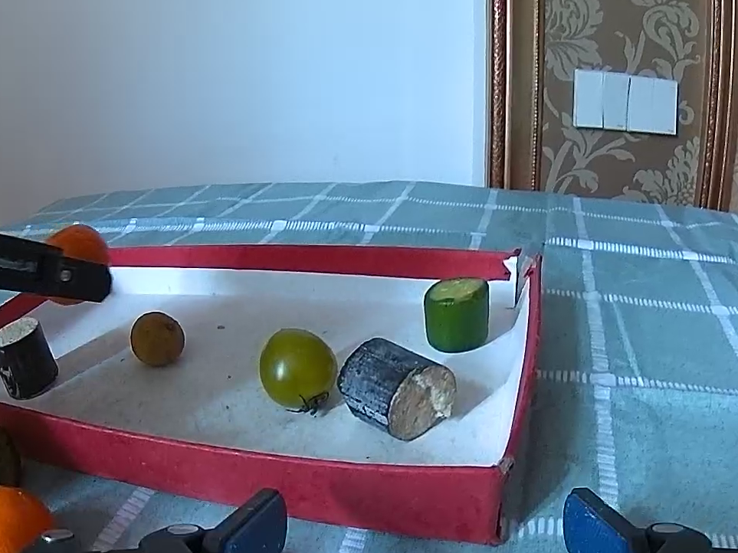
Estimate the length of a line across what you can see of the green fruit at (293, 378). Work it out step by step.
Physical size ~ 3.5 cm
Endpoints: (284, 407), (309, 331)
Size in pixels = sqrt((309 - 284)**2 + (407 - 331)**2) = 80 px
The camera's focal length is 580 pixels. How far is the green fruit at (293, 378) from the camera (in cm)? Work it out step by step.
Depth = focal length * physical size / size in pixels = 580 * 3.5 / 80 = 25.4 cm
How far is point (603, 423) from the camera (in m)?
0.25
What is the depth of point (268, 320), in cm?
33.0
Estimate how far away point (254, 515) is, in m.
0.11
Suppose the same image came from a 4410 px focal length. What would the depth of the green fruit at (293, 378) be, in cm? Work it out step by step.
Depth = focal length * physical size / size in pixels = 4410 * 3.5 / 80 = 192.9 cm
